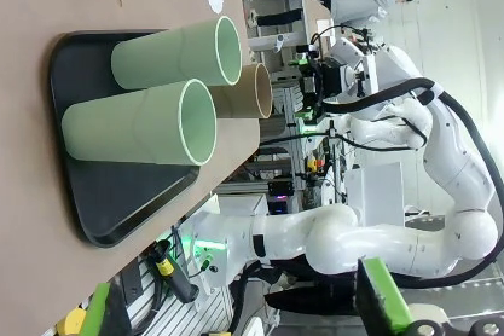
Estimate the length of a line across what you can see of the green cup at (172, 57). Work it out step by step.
Actual size ≈ 17.1 cm
Opposite edges: (111, 66), (239, 48)
Apparent size = √((239 - 111)² + (66 - 48)²) = 129 px
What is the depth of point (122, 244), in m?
0.563
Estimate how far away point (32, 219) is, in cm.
41.0
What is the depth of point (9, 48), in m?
0.398
